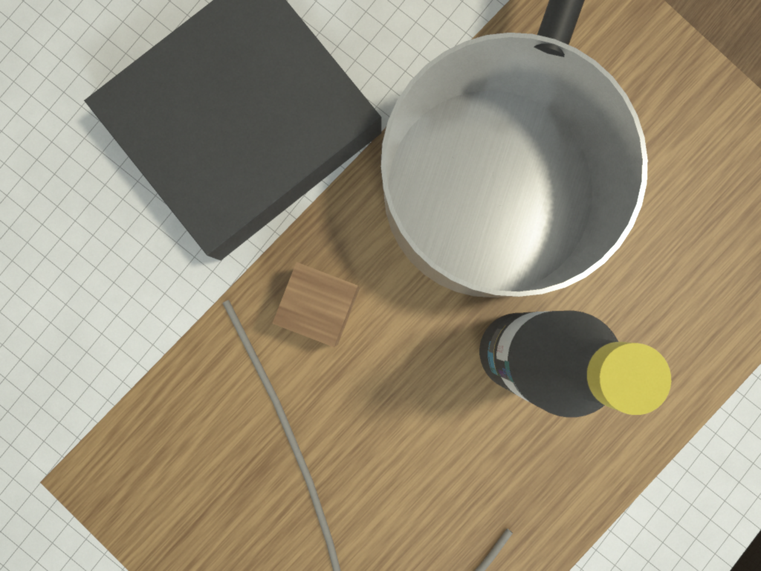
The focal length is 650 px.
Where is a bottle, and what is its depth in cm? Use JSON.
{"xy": [572, 364], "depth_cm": 31.2}
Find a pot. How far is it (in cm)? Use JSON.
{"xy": [513, 163], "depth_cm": 50.7}
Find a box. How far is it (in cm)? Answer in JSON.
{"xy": [235, 118], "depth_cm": 46.9}
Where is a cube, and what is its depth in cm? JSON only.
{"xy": [316, 305], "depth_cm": 45.9}
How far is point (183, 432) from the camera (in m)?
0.500
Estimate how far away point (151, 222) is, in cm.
50.9
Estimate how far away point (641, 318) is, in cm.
50.5
